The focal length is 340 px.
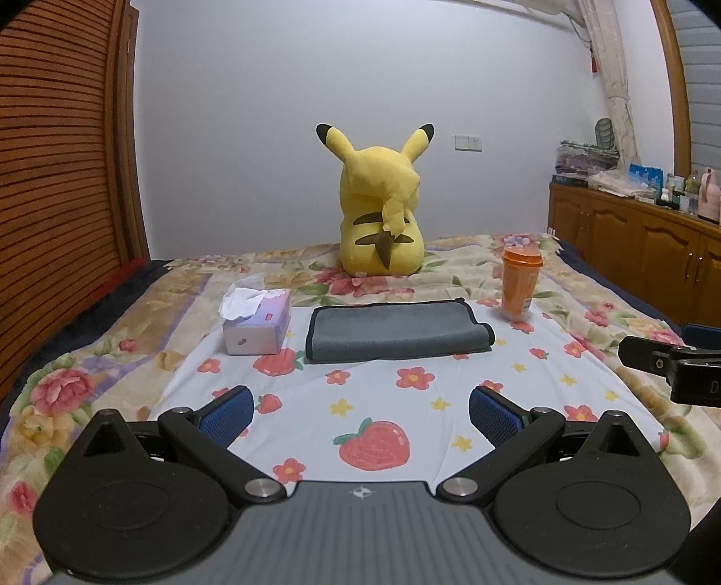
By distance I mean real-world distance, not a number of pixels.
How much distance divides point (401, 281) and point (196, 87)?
1676mm

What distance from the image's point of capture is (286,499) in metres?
0.058

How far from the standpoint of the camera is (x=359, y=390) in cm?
43.7

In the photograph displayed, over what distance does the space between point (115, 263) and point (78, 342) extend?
0.398 meters

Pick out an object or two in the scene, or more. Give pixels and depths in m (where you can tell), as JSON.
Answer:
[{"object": "slatted wooden panel", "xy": [59, 179]}, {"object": "yellow plush toy", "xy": [383, 202], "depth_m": 0.827}, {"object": "white strawberry-print cloth", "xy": [383, 405], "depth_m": 0.408}, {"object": "wooden cabinet", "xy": [639, 248], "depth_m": 1.141}, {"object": "lid", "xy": [522, 257], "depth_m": 0.559}, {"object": "black hem", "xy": [339, 361], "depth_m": 0.501}]

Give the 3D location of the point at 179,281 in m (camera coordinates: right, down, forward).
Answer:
(-0.515, -0.085, 0.835)

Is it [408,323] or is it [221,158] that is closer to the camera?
[408,323]

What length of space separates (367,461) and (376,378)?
5.98 inches

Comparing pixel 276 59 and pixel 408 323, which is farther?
pixel 276 59

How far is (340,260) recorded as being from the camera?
3.344 feet

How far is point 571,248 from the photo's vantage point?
1093 millimetres

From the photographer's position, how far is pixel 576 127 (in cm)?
163.8

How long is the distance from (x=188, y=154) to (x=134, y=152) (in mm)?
385

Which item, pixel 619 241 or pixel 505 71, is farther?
pixel 505 71

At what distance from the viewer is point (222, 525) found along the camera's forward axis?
0.150 ft

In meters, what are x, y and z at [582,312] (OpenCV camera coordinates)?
(0.517, 0.001, 0.672)

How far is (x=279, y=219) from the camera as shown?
1794 millimetres

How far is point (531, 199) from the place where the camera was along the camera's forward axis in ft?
6.080
